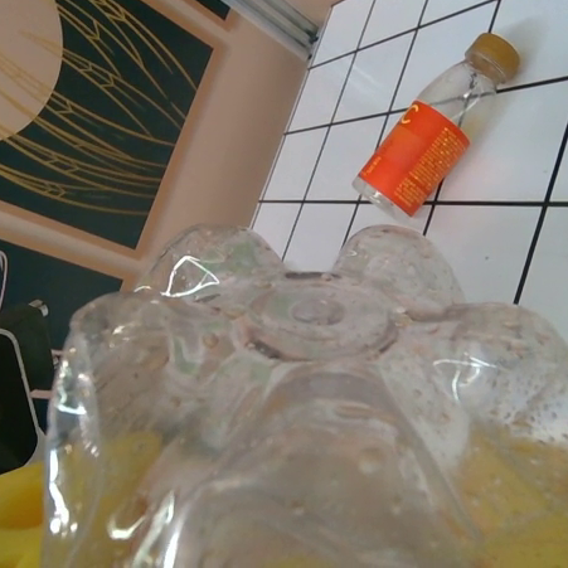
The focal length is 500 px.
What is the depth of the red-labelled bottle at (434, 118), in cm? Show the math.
Actual size ≈ 5.5 cm
Edges: (413, 102), (469, 144)
Apparent size = sqrt((469 - 413)^2 + (144 - 102)^2) = 70 px
Depth = focal length * actual size / apparent size = 500 * 5.5 / 70 = 39.3 cm
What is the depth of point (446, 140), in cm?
38.2
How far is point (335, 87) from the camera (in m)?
0.616
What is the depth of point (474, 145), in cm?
41.1
